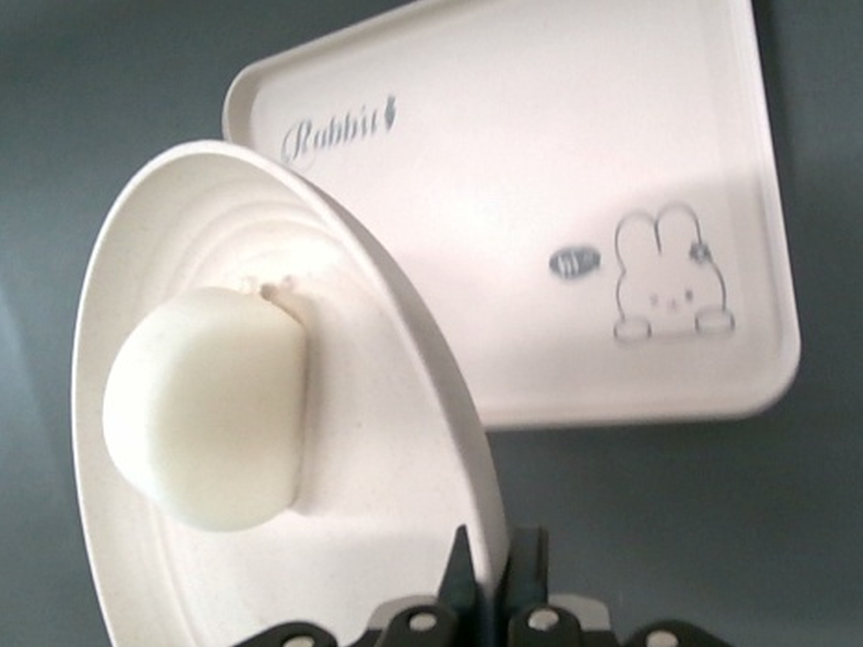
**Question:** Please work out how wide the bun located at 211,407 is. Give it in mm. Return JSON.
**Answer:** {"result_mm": 50}

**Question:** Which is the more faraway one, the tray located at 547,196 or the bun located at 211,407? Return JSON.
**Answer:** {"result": "tray"}

